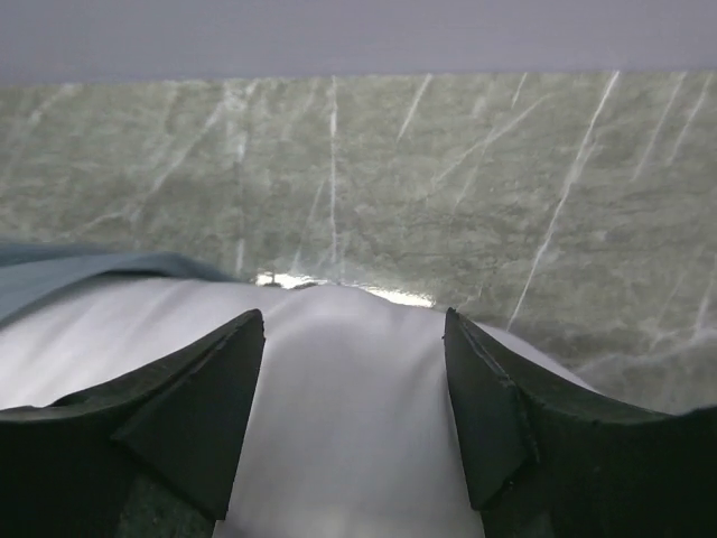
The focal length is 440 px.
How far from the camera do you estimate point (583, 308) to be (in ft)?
1.090

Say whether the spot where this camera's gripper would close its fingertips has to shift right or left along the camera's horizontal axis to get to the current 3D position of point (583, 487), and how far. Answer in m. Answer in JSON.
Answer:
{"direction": "right", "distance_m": 0.033}

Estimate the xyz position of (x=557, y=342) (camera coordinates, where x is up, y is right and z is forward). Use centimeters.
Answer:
(-5.8, 14.5, 33.5)

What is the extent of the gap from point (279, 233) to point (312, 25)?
0.639 ft

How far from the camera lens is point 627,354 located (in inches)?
12.59

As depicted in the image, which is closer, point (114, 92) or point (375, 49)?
point (375, 49)

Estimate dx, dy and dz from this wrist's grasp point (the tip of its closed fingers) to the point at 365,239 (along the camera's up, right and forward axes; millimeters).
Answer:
(43, 4, 242)

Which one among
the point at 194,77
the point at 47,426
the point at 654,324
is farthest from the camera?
the point at 194,77

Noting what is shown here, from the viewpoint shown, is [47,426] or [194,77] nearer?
[47,426]

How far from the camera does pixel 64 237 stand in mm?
502

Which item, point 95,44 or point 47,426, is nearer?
point 47,426

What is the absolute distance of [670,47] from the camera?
0.323 m

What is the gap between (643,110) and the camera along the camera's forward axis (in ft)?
1.095

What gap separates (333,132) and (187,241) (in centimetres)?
18.6

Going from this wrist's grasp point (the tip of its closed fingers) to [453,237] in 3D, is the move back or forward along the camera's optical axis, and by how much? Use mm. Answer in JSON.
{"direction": "forward", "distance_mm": 219}

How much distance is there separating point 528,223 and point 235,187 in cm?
27.8

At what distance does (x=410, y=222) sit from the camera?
380 millimetres

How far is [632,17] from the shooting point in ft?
1.084

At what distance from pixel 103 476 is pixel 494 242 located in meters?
0.331

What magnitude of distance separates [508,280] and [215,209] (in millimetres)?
289

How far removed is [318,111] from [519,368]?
0.375 meters

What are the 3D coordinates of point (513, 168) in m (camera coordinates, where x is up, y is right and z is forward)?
(0.080, 0.119, 0.359)

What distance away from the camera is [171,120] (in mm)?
473

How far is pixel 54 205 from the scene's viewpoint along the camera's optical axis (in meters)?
0.513

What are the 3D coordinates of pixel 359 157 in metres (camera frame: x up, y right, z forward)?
(0.100, -0.008, 0.401)

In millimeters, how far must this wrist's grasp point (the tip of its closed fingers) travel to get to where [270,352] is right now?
47

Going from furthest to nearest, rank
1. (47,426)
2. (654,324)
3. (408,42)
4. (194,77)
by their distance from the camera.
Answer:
(194,77)
(408,42)
(654,324)
(47,426)
